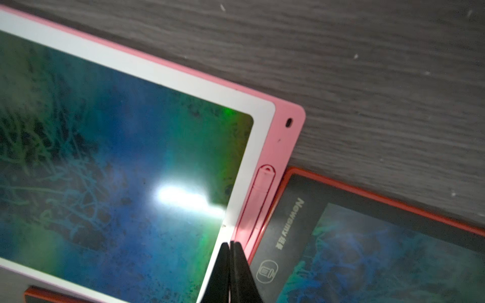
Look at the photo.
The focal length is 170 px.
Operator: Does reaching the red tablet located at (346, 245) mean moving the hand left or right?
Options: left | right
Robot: right
